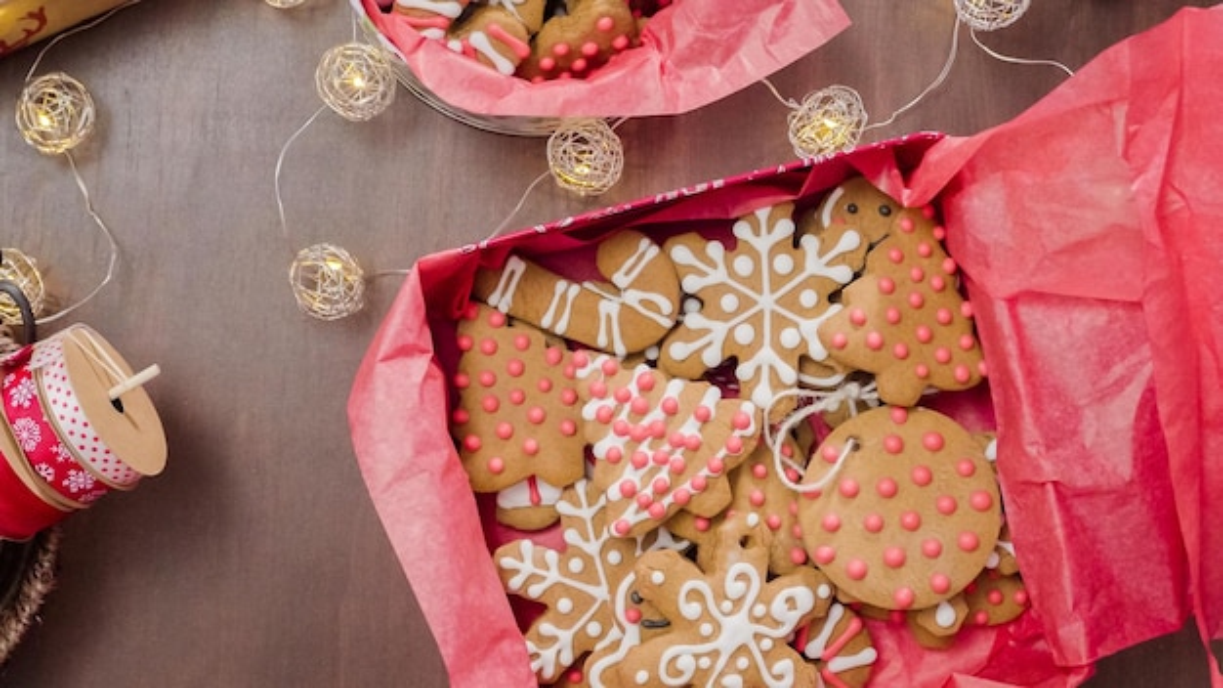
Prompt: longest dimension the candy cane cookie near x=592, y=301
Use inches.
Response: 2.9

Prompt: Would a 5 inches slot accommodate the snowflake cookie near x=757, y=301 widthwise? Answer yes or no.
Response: yes

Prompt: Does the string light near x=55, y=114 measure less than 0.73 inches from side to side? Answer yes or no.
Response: no

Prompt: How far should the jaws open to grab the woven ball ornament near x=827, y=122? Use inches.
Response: 1.2

